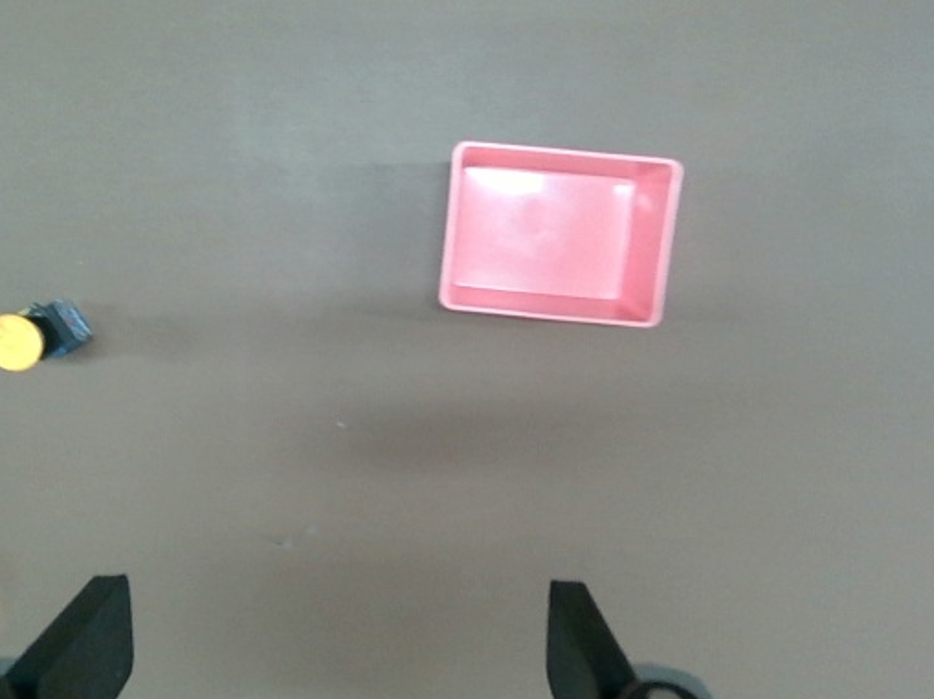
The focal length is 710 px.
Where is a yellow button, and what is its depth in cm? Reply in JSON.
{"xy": [11, 338], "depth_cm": 47.2}
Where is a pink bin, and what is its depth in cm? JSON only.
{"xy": [558, 235], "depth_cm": 52.7}
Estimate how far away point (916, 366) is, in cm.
53.4
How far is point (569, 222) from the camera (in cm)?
52.5
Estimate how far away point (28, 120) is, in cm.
52.8
